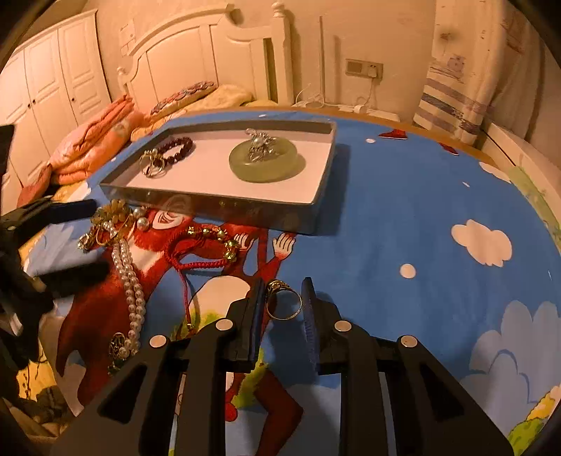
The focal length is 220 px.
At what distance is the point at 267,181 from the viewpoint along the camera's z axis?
8.54 inches

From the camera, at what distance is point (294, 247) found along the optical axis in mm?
163

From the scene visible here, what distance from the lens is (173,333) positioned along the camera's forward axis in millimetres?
121

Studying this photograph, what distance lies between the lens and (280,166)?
21.3 cm

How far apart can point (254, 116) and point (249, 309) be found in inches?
14.55

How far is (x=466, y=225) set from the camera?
0.521 feet

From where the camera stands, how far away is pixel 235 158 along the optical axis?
0.763 ft

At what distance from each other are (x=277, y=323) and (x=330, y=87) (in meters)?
1.090

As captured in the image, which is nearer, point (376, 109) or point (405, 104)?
point (405, 104)

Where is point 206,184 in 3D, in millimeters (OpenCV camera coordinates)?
(-84, -53, 228)

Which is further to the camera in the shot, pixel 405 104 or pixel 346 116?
pixel 405 104

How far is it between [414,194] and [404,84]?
0.915 metres

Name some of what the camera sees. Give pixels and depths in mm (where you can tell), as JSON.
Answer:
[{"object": "red cord bracelet", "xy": [207, 250]}, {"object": "dark bead bracelet", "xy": [177, 147]}, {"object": "green jade disc", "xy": [266, 163], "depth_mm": 210}, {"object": "pearl necklace", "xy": [131, 287]}, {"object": "grey tray", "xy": [317, 182]}, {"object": "striped cloth", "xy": [452, 101]}]

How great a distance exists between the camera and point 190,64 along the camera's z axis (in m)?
0.937

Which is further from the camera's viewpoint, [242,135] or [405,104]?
[405,104]

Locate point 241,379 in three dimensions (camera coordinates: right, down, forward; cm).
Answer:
(-2.3, 8.4, 10.1)

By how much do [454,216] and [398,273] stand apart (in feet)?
0.350

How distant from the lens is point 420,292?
125 millimetres
